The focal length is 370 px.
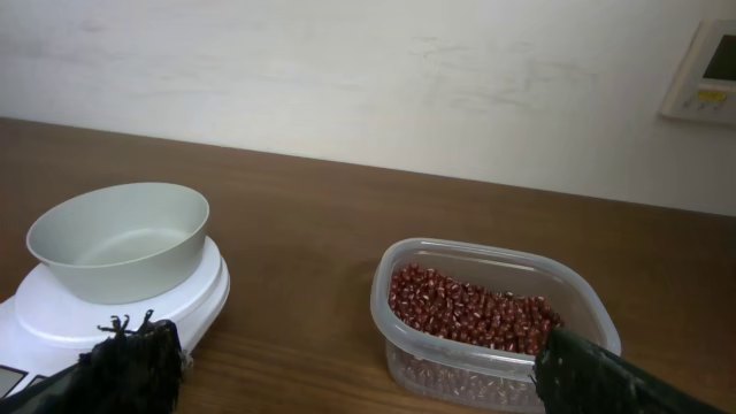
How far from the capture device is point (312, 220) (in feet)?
1.542

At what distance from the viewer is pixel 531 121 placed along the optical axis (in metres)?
0.564

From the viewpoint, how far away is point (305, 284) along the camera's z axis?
36.6 centimetres

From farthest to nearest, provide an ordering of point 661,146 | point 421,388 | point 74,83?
1. point 74,83
2. point 661,146
3. point 421,388

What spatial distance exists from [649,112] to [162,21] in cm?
74.0

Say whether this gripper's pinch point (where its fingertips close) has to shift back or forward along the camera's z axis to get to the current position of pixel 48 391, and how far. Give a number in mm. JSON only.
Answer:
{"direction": "back", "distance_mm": 35}

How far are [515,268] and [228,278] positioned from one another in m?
0.248

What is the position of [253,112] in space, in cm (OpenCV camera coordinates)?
(-18.5, -15.7, 62.1)

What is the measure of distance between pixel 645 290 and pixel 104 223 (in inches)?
21.42

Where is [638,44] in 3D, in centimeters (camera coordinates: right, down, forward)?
(36.9, -21.8, 49.8)

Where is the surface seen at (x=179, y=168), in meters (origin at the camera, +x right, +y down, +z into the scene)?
(-0.282, -0.058, 0.567)

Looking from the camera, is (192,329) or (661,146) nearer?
(192,329)

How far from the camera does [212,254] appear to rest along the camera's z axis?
1.075ft

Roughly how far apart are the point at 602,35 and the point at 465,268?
0.413 meters

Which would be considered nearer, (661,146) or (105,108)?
(661,146)

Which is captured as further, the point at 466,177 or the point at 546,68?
the point at 466,177

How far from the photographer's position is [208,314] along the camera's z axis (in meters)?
0.293

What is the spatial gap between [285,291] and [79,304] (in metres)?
0.158

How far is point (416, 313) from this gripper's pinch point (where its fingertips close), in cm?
18.7

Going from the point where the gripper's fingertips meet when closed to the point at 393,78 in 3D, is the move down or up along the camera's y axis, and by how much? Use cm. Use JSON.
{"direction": "up", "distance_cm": 22.8}

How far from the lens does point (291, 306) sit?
340mm

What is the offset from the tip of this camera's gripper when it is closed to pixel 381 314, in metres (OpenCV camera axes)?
(0.011, 0.035, 0.147)

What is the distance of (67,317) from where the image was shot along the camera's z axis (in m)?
0.259

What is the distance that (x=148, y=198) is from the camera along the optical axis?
0.336 meters

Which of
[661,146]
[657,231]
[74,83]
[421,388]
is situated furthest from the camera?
[74,83]

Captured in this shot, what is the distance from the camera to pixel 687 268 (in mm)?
447

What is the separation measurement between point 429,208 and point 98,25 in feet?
1.955
